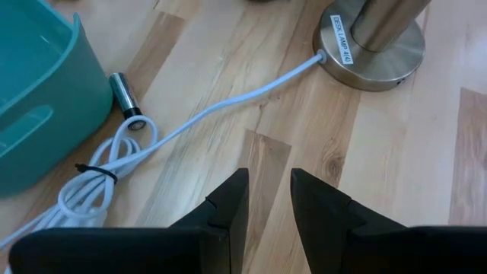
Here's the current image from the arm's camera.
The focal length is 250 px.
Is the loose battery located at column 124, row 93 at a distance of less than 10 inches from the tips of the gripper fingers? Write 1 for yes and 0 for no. 1
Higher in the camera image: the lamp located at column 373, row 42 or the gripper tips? the lamp located at column 373, row 42
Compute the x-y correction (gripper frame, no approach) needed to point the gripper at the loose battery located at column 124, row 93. 4.2 inches to the left; 0.9 inches up
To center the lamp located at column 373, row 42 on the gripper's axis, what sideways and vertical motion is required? 3.8 inches to the right; 2.4 inches up
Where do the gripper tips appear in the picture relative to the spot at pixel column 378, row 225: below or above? above
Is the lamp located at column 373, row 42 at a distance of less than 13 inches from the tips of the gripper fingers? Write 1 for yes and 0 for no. 1
